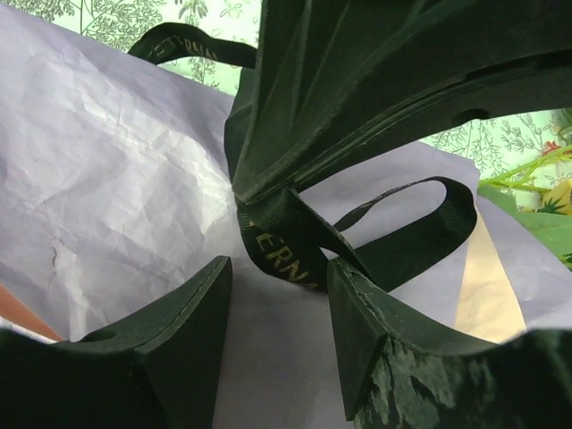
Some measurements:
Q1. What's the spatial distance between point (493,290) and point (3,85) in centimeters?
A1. 22.5 centimeters

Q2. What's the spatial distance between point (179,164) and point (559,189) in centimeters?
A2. 29.8 centimeters

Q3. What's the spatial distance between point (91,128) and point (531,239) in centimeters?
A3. 22.0 centimeters

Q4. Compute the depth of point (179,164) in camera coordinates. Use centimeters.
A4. 15.4 centimeters

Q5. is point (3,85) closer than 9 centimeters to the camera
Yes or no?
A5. no

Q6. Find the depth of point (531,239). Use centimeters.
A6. 20.9 centimeters

